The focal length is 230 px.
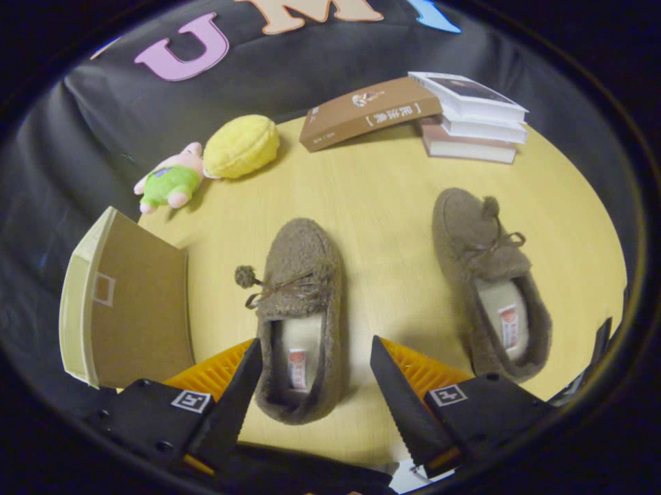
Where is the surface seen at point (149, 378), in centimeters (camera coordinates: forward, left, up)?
(15.0, 20.7, -17.2)

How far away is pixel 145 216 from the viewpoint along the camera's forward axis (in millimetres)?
496

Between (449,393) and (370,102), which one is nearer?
(449,393)

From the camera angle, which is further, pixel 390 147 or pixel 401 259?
pixel 390 147

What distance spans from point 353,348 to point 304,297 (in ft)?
0.264

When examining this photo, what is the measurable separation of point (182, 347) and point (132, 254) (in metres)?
0.165

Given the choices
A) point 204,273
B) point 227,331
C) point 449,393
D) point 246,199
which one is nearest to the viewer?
point 449,393

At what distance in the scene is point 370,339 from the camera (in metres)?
0.199

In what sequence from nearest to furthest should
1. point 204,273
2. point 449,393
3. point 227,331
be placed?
point 449,393 → point 227,331 → point 204,273

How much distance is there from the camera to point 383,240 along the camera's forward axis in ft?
0.859

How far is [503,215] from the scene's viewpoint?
24.2 cm

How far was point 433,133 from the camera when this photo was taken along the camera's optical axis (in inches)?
12.30

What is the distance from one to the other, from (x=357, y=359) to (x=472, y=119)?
1.423 ft

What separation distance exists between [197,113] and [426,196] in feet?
2.366

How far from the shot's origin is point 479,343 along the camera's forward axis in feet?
0.442

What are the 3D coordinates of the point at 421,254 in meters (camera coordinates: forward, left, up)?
(0.240, -0.102, -0.008)

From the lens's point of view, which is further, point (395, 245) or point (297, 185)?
point (297, 185)

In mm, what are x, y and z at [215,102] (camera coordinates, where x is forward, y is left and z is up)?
(492, 344, 526)

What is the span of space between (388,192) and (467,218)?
0.139 metres

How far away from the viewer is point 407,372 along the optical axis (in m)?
0.094

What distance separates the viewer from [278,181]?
381 millimetres

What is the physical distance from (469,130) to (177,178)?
0.560 meters

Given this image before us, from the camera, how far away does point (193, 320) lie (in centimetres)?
26.3
